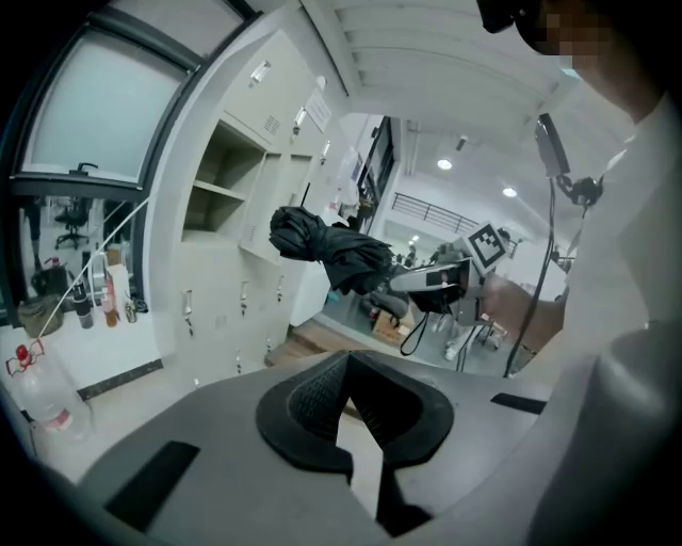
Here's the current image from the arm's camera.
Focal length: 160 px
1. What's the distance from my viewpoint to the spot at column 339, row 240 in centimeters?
The camera is 24.6 cm from the spot at column 339, row 240.
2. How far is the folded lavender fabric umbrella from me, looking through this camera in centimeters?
I don't see the folded lavender fabric umbrella anywhere in the frame.
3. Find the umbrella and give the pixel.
column 324, row 240
